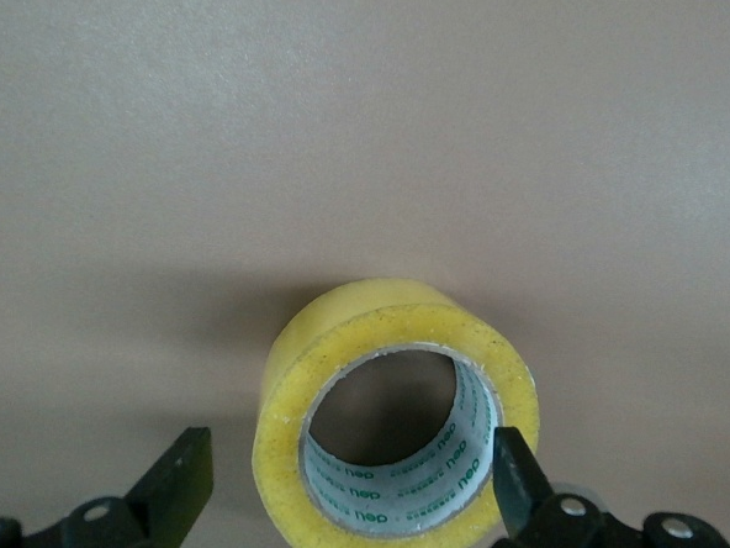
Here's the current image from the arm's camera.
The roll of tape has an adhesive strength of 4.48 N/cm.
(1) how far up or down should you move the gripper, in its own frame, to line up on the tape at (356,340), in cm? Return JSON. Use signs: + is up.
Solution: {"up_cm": 3.5}
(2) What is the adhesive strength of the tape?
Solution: The tape's adhesive strength is 4.48 N/cm.
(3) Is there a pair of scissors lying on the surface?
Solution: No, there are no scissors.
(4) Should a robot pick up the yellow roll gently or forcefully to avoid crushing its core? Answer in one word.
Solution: Gently
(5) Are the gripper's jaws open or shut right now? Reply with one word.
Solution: Open
